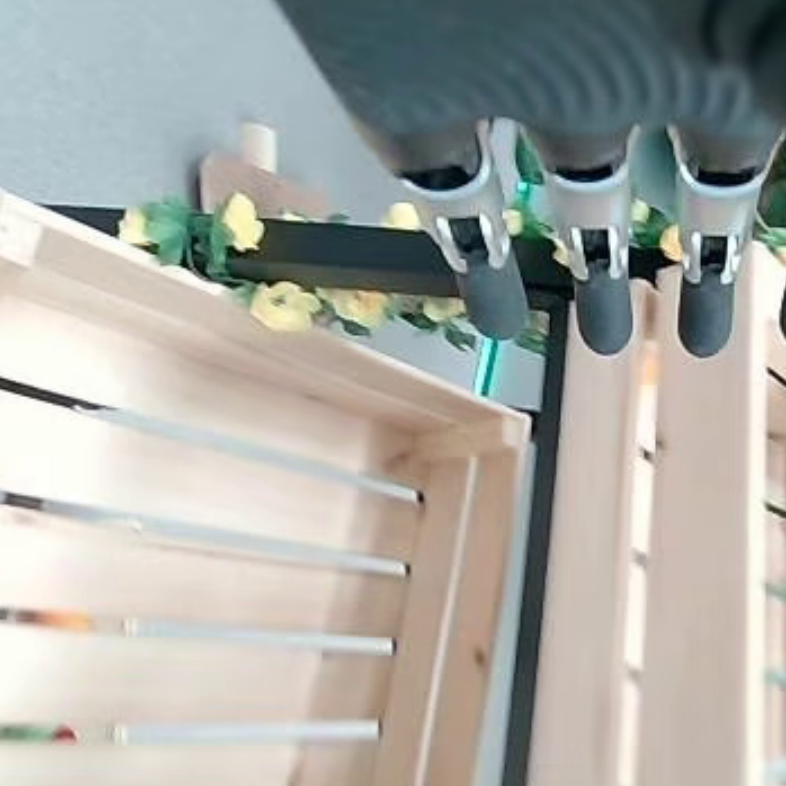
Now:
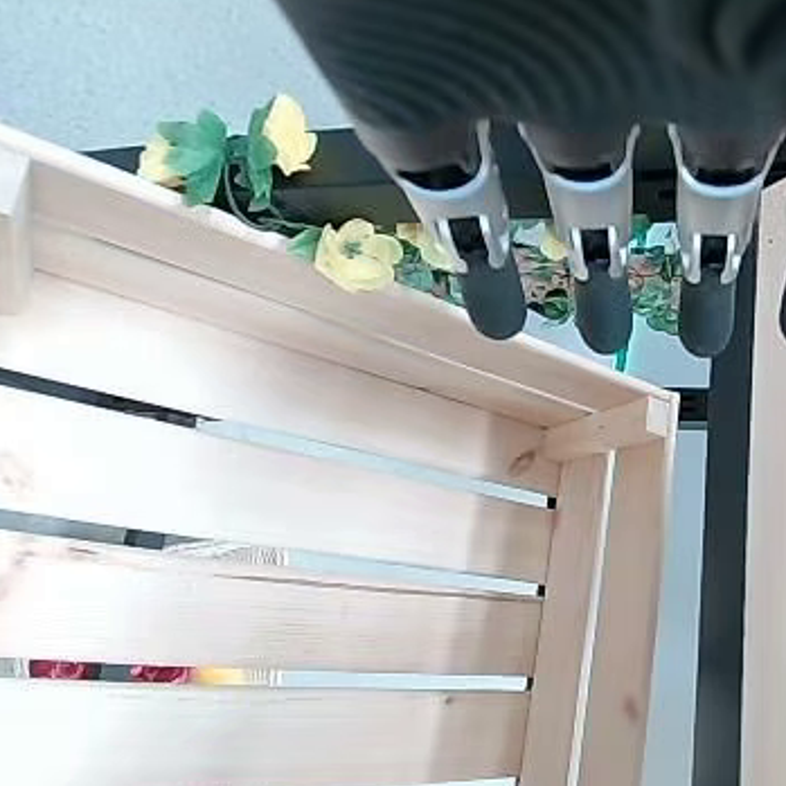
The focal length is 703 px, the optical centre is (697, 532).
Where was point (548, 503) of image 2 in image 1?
[417, 497]
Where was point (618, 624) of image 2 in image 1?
[473, 596]
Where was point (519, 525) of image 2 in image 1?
[391, 515]
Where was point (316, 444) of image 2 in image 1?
[221, 441]
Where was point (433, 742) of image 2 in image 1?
[310, 689]
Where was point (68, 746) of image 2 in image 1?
[8, 675]
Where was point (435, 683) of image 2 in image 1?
[314, 641]
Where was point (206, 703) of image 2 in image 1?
[121, 648]
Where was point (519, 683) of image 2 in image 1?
[385, 644]
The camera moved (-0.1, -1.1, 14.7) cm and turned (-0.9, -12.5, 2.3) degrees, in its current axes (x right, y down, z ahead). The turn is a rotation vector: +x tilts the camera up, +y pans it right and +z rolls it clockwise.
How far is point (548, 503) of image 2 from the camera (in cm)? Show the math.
Same point in image 1: (417, 497)
Lens distortion: small
Corrected for the turn = (417, 497) rotated by (0.9, 12.5, -2.3) degrees = (581, 496)
Disparity in x = 581 − 548 = 33 px
Pixels from centre = 581 − 697 = -116 px
Depth = (focal length × move right − pixels from centre × move ahead) ÷ disparity = (703 × (-0.1) − (-116) × 14.7) ÷ 33 = (-70.3 − (-1705.2)) ÷ 33 = 1634.9 ÷ 33 = 49.5 cm
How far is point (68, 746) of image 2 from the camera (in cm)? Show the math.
Same point in image 1: (8, 675)
Lens distortion: small
Corrected for the turn = (8, 675) rotated by (0.9, 12.5, -2.3) degrees = (265, 662)
Disparity in x = 265 − 68 = 197 px
Pixels from centre = 265 − 697 = -432 px
Depth = (focal length × move right − pixels from centre × move ahead) ÷ disparity = (703 × (-0.1) − (-432) × 14.7) ÷ 197 = (-70.3 − (-6350.4)) ÷ 197 = 6280.1 ÷ 197 = 31.9 cm
